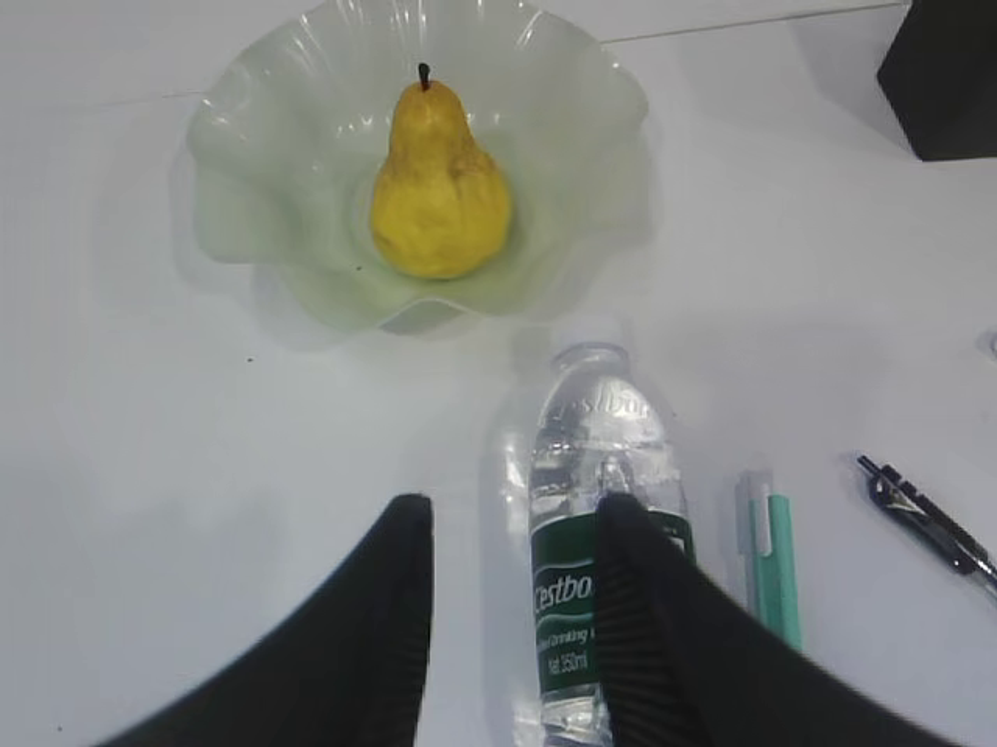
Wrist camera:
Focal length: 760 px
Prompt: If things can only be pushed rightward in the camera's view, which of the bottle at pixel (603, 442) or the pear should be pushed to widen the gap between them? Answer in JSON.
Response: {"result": "the bottle"}

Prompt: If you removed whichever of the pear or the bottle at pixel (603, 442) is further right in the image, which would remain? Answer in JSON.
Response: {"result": "the pear"}

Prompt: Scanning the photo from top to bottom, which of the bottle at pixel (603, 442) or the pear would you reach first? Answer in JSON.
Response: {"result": "the pear"}

